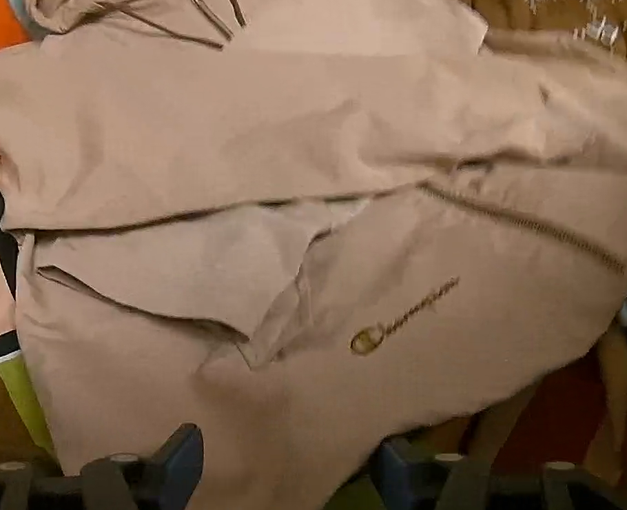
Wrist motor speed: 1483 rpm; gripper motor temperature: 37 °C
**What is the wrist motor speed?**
1483 rpm

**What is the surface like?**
It is mostly covered, with colourful material in green, dark red and brown showing around the edges.

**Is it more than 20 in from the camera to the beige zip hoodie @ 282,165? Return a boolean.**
false

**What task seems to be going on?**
Handling or folding clothing

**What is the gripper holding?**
Its jaws look open and empty, close to the cloth.

